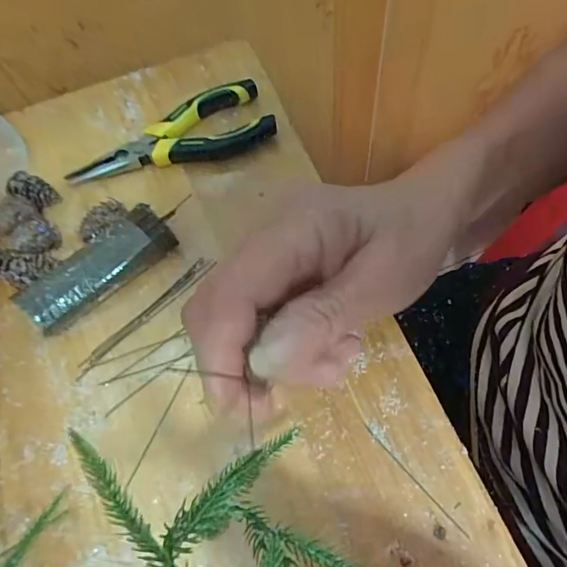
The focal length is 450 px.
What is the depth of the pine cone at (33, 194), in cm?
33.2
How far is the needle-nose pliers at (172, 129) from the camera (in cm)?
34.7
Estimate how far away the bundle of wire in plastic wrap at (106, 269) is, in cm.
30.5
